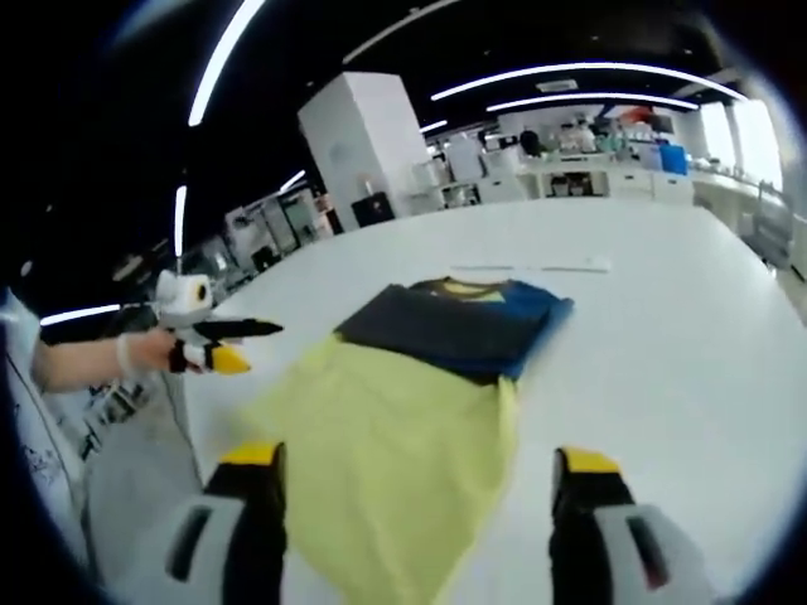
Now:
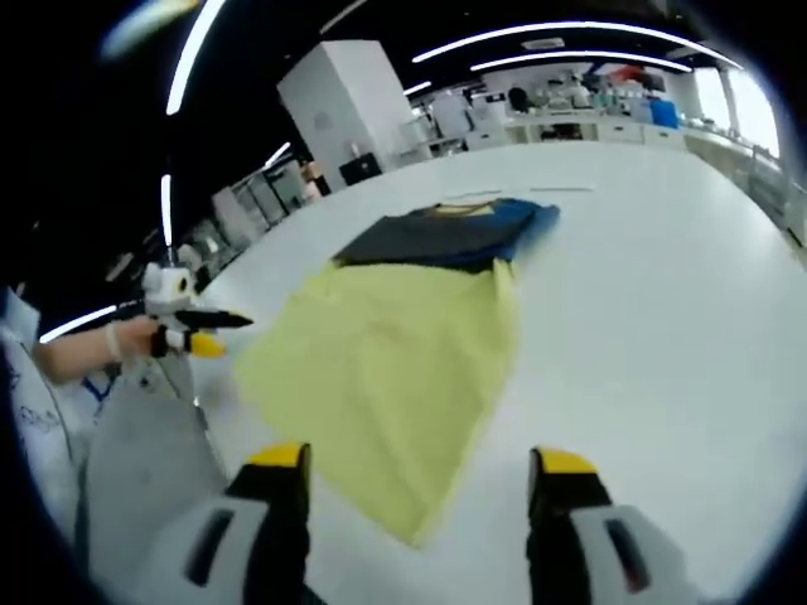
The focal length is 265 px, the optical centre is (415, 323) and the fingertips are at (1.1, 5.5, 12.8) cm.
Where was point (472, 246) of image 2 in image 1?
[478, 351]
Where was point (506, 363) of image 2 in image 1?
[498, 499]
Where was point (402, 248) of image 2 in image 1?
[406, 337]
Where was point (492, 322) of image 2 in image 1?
[490, 454]
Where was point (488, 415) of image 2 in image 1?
[475, 546]
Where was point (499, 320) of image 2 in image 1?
[498, 453]
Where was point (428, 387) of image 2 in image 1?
[421, 511]
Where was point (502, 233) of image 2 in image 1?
[511, 339]
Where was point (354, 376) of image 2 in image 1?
[350, 479]
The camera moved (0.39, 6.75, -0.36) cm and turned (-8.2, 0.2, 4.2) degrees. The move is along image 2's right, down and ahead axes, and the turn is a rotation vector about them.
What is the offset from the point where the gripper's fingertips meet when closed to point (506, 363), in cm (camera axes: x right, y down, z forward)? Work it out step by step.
In image 1: (498, 499)
Lens distortion: too large to triangulate
Estimated depth ≈ 16.8 cm
Right of the camera ≈ 6.0 cm
Down from the camera ≈ 2.6 cm
From the fingertips = (right, down, depth) - fingertips = (6.0, 2.6, 16.8) - (1.1, 5.5, 12.8) = (4.9, -2.9, 4.0) cm
Between the fingers? no
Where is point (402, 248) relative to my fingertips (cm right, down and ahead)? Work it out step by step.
In image 1: (406, 337)
Lens distortion: small
With the camera's turn undone = (406, 337) rotated by (8.2, -0.2, -4.2) degrees = (405, 300)
Shift in y = 300 - 248 = 52 px
Pixels from centre = 300 - 323 = -23 px
Depth = (focal length · move down - pixels from centre · move ahead) / shift = (265 · 6.75 - (-23) · (-0.36)) / 52 = (1788.75 - 8.28) / 52 = 1780.47 / 52 = 34.2 cm
Right of the camera ≈ -1.7 cm
Down from the camera ≈ -10.0 cm
From the fingertips = (right, down, depth) - fingertips = (-1.7, -10.0, 34.2) - (1.1, 5.5, 12.8) = (-2.8, -15.5, 21.4) cm
Between the fingers? no
